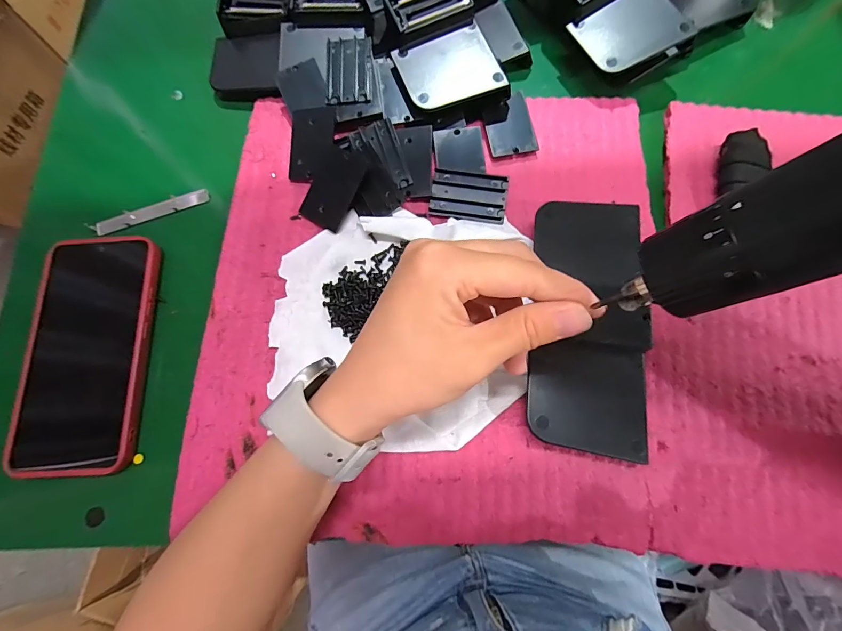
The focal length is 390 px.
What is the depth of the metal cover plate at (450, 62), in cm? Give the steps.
Edge pixels: (403, 86), (493, 54)
True size: about 7.3 cm
Size in pixels = sqrt((493 - 403)^2 + (86 - 54)^2) = 96 px
Depth = focal length * true size / size in pixels = 390 * 7.3 / 96 = 29.7 cm
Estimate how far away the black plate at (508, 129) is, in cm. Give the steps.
Edge pixels: (512, 93), (529, 153)
True size: about 4.8 cm
Size in pixels = sqrt((529 - 512)^2 + (153 - 93)^2) = 62 px
Depth = focal length * true size / size in pixels = 390 * 4.8 / 62 = 30.2 cm
